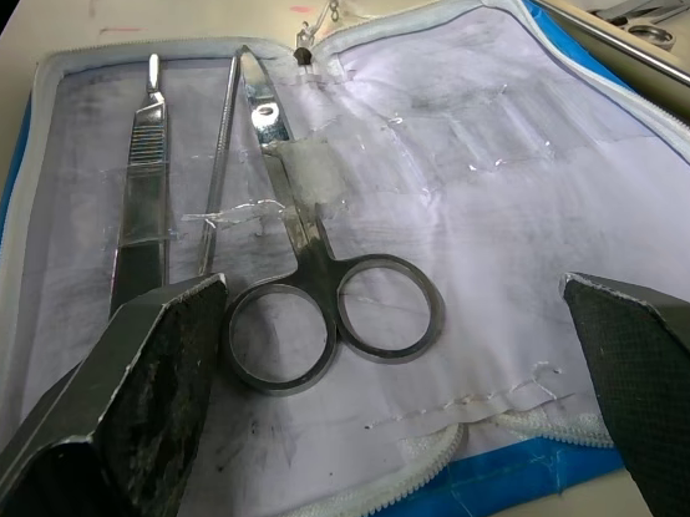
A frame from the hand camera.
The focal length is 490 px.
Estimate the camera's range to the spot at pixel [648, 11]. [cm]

I'd estimate 19.5 centimeters.

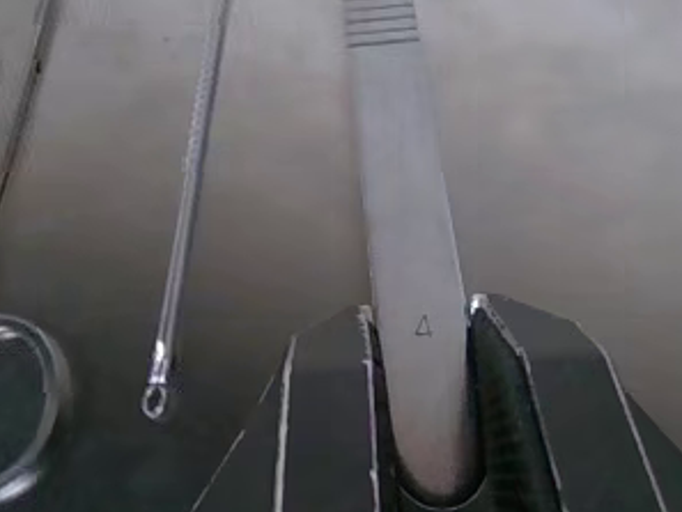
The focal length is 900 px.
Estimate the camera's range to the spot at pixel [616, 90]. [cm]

I'd estimate 14.1 centimeters.

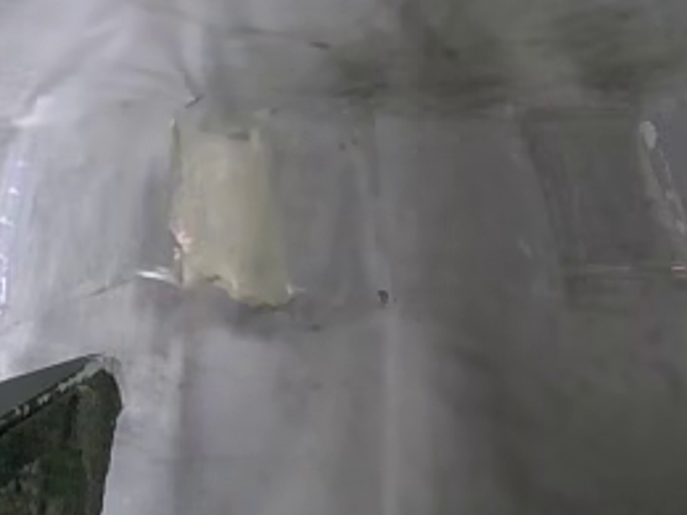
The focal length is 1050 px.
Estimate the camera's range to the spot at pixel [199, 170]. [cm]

I'd estimate 12.1 centimeters.

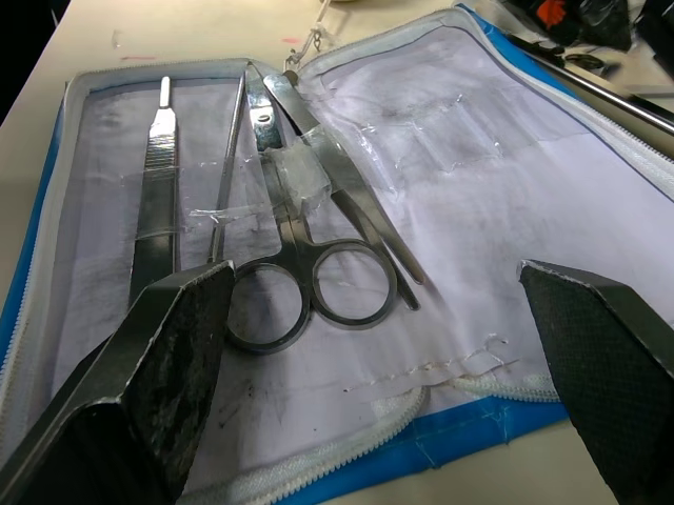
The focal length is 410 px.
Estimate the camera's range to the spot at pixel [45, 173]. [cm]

I'd estimate 12.2 centimeters.

